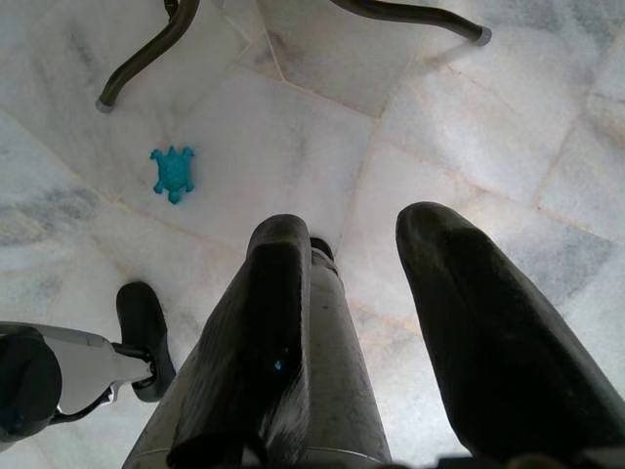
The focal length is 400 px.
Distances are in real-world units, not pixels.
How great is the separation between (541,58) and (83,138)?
758 millimetres

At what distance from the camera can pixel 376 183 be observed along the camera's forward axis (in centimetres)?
63.2

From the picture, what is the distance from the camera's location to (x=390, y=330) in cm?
63.2

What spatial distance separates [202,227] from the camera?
0.642 meters

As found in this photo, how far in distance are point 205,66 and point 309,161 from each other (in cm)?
23.3

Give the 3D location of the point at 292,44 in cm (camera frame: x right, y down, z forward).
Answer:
(-3.4, -30.0, 64.1)

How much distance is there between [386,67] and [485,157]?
214mm

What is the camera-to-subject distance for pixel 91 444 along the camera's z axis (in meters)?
0.675

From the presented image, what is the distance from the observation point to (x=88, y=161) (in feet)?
2.158

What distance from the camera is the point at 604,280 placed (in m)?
0.624

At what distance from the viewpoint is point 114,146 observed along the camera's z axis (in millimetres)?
655

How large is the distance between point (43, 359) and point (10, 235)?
0.441 metres

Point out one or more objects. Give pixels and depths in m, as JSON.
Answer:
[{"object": "blue turtle toy", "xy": [172, 172], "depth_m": 0.630}]

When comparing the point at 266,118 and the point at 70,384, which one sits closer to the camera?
the point at 70,384

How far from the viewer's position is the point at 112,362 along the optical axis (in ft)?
1.543

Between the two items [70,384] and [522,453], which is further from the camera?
[70,384]

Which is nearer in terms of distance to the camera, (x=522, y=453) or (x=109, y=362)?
(x=522, y=453)

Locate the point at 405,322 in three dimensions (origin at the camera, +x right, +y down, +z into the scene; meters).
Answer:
(0.147, 0.149, 0.631)
